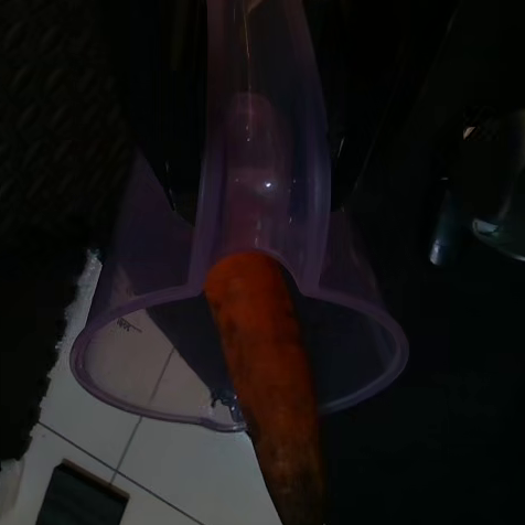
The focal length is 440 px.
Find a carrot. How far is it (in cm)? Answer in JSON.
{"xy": [246, 289], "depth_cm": 7.5}
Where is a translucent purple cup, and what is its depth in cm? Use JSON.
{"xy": [266, 165], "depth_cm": 7.6}
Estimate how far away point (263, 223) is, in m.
0.08
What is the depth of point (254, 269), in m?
0.08
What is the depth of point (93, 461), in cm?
72.0
